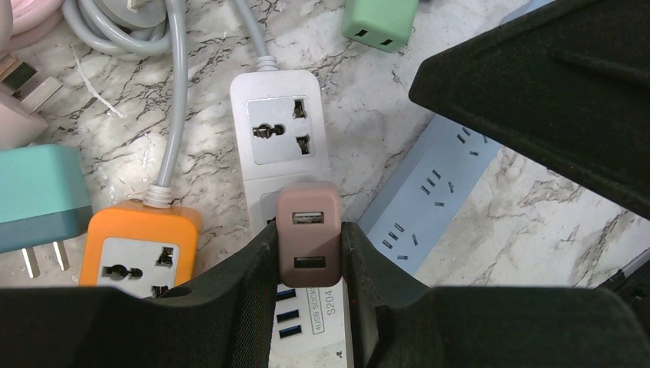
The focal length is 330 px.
the surface at (x=175, y=241) z distance from camera: 16.5 cm
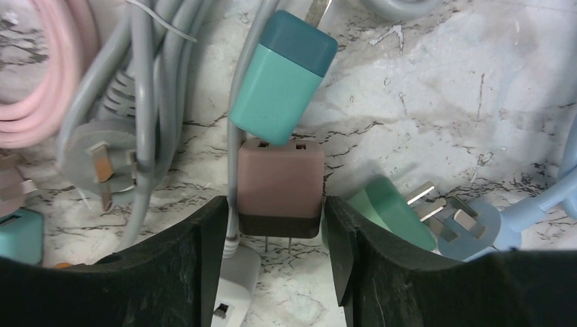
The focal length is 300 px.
the surface at (x=303, y=89) z distance from camera: 10.8 cm
